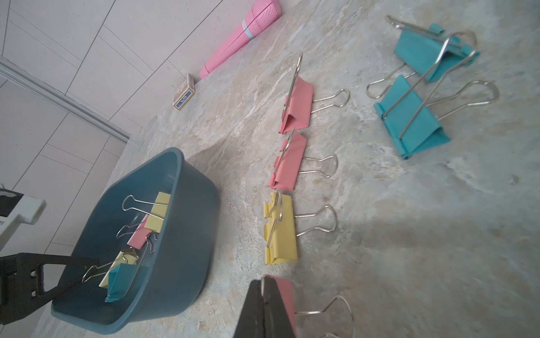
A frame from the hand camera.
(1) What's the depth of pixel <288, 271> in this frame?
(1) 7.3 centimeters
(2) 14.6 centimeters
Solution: 2
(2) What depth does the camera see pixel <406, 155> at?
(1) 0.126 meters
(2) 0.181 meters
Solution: 1
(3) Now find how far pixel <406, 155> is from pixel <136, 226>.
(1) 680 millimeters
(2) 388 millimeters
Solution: 2
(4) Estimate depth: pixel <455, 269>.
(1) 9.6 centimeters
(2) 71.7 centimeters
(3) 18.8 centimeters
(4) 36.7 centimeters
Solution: 1
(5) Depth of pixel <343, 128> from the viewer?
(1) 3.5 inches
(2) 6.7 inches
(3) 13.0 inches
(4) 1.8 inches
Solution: 2
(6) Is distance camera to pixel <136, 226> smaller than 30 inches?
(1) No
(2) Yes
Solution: 2
